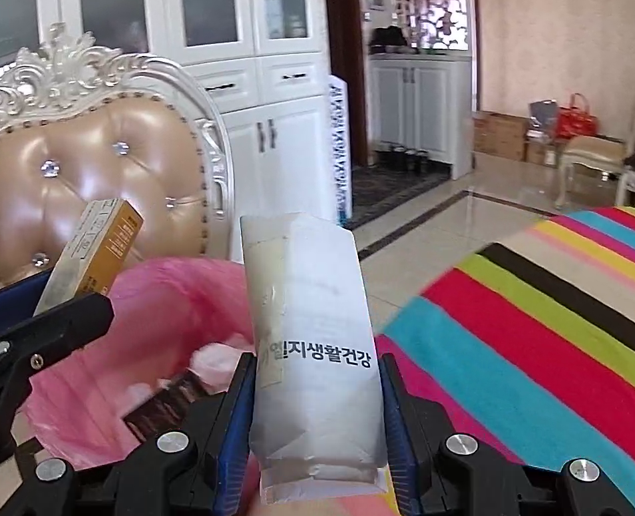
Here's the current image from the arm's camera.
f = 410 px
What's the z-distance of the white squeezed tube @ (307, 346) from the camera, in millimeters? The white squeezed tube @ (307, 346) has a depth from the camera of 108 mm.
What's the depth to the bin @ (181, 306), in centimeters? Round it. The distance between the lens and the bin @ (181, 306) is 40 cm.
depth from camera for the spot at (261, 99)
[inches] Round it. The spot at (261, 99) is at a depth of 62 in.
